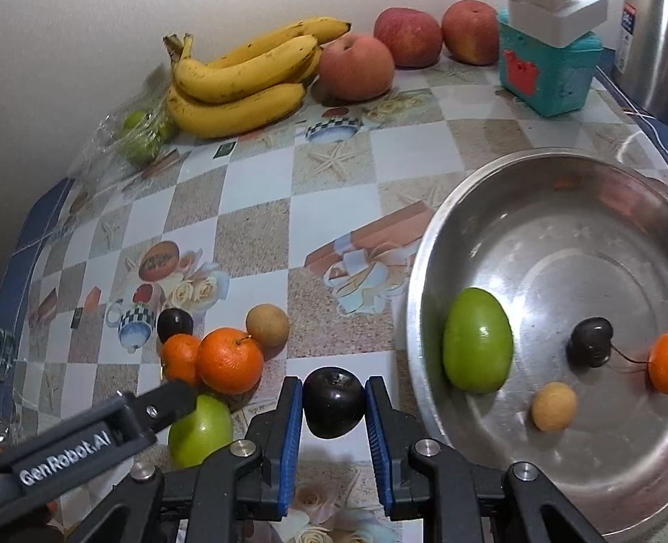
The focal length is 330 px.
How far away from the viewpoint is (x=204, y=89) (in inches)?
11.11

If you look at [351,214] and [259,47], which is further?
[259,47]

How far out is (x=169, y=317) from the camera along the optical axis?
0.680 ft

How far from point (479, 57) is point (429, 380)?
1.075 ft

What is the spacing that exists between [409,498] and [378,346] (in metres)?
0.12

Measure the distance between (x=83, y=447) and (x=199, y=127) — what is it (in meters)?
0.33

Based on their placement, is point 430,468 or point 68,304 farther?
point 68,304

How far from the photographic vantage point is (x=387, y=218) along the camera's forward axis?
0.717 feet

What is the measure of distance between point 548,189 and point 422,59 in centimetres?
20.3

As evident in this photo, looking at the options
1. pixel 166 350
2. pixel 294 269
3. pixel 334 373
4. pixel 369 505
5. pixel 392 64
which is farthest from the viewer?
pixel 392 64

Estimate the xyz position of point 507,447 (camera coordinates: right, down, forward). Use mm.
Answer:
(92, 89, 136)

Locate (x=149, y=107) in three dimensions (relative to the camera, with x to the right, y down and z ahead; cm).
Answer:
(-25.9, -24.2, 37.3)

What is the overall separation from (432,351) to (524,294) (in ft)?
0.24

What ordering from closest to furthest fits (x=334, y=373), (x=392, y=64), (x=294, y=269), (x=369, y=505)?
(x=334, y=373), (x=369, y=505), (x=294, y=269), (x=392, y=64)

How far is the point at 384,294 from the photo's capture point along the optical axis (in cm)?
19.5

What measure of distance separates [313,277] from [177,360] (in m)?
0.10

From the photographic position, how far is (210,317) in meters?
0.22

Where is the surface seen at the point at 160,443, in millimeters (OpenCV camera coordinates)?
(-126, 121, 189)

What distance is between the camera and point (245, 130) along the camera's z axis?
309mm

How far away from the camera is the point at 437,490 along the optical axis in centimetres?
5.8

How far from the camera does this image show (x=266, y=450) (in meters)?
0.07

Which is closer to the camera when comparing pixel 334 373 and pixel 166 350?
pixel 334 373

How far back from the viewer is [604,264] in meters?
0.16
